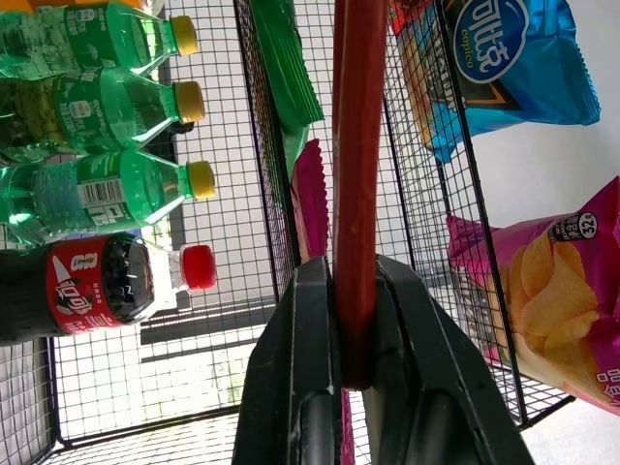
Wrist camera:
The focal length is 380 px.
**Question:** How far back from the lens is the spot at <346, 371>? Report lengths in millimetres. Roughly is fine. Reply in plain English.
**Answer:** Approximately 73 millimeters.

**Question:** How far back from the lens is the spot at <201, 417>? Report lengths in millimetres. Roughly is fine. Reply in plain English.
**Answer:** Approximately 343 millimeters.

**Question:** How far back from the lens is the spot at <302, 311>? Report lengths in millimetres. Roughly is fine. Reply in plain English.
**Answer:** Approximately 71 millimeters.

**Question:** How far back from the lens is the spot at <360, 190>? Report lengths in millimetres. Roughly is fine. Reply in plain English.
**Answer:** Approximately 66 millimeters.

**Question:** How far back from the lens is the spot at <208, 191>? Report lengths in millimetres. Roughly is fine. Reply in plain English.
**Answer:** Approximately 310 millimeters.

